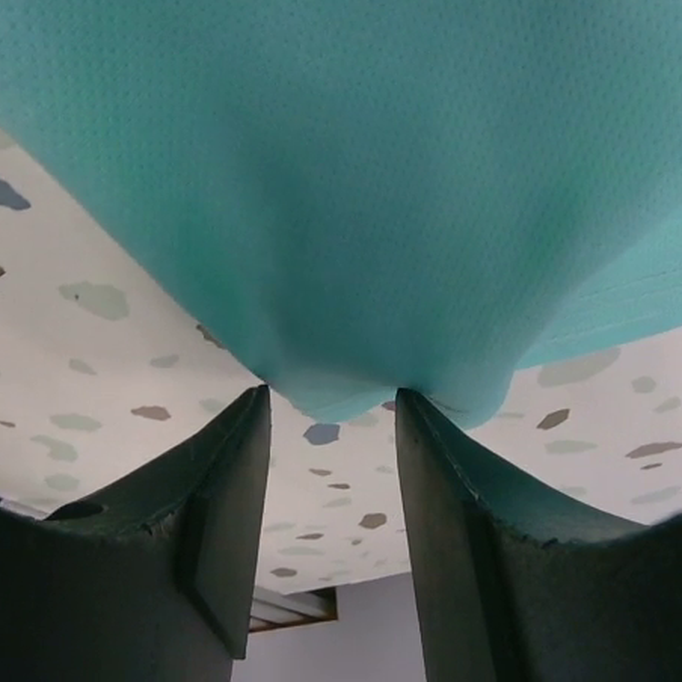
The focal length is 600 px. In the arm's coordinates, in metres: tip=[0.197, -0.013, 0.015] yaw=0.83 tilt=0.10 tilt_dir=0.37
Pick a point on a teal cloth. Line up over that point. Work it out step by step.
Teal cloth: at (430, 175)
Spot straight below the gripper: (328, 379)
Error right in the image ≈ 0.018 m
Error up in the image ≈ 0.064 m
Image right, in the arm's axes = (cos(yaw), sin(yaw)) = (cos(0.83), sin(0.83)) = (0.675, 0.738)
Image up, in the arm's axes = (-sin(yaw), cos(yaw)) = (-0.738, 0.675)
Move = error right × image right + error up × image up = 0.018 × (0.675, 0.738) + 0.064 × (-0.738, 0.675) = (-0.035, 0.056) m
Goal = tip + move = (0.197, -0.013) + (-0.035, 0.056) = (0.162, 0.043) m
Distance to move = √((-0.035)² + 0.056²) = 0.066 m
Already lined up (within 0.02 m)? 0.066 ≥ 0.02, so no
